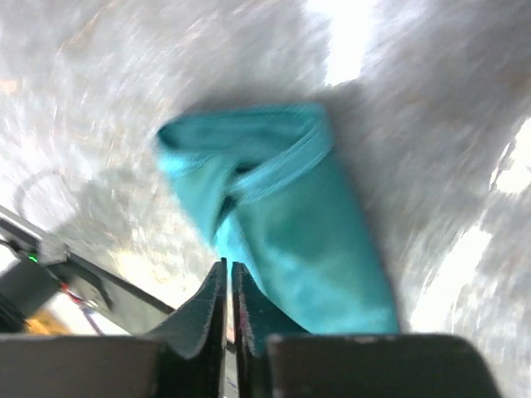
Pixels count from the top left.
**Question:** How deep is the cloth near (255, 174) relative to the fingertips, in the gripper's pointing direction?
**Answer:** Something like 0.3 inches.

